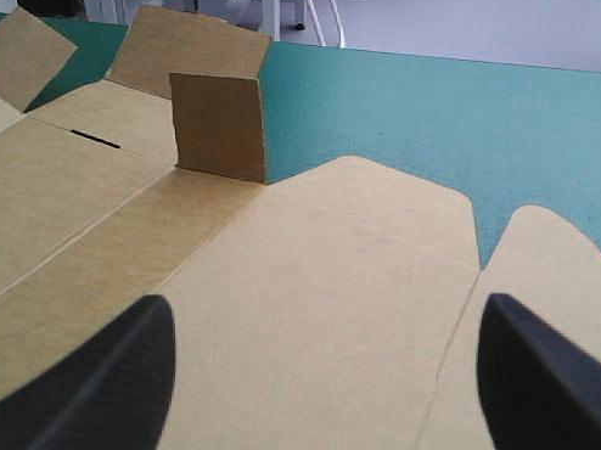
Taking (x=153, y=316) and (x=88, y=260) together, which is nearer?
(x=153, y=316)

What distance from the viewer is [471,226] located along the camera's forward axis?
0.48 meters

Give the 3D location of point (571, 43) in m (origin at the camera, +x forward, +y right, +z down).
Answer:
(2.467, 1.138, -0.765)

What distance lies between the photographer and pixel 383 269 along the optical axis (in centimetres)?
43.7

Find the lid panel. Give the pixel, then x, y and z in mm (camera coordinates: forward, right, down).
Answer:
(319, 339), at (385, 12, 72)

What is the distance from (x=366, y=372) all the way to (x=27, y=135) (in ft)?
1.29

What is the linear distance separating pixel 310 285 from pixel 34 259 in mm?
195

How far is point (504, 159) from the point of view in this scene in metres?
0.56

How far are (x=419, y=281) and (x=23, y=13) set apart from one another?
480 millimetres

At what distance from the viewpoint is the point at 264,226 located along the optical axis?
47.0cm

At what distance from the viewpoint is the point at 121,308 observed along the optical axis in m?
0.40

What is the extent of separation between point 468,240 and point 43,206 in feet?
1.10

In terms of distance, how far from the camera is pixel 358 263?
442 millimetres

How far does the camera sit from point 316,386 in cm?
35.8

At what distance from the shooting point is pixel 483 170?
548 mm

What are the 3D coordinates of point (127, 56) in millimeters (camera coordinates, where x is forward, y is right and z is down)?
(665, -193, -188)

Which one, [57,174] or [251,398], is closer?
[251,398]

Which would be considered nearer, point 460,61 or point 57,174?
point 57,174
